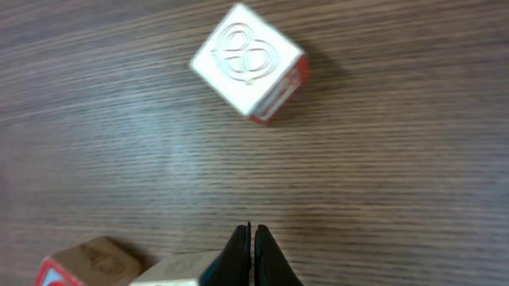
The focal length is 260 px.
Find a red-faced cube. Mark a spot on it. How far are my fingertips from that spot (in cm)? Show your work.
Where the fingertips would meet: pixel (251, 236), depth ~ 9.5 cm
Red-faced cube: pixel (248, 62), depth ~ 9.0 cm
Forward = object depth - fingertip depth = 9.0 - 9.5 = -0.5 cm
Right of the fingertips ~ -0.1 cm
Down from the fingertips ~ -6.3 cm
Distance = sqrt(forward**2 + right**2 + down**2) = sqrt((-0.5)**2 + (-0.1)**2 + (-6.3)**2) = 6.3 cm
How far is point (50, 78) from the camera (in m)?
0.153
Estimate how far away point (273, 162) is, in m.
0.118
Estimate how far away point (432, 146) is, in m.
0.102
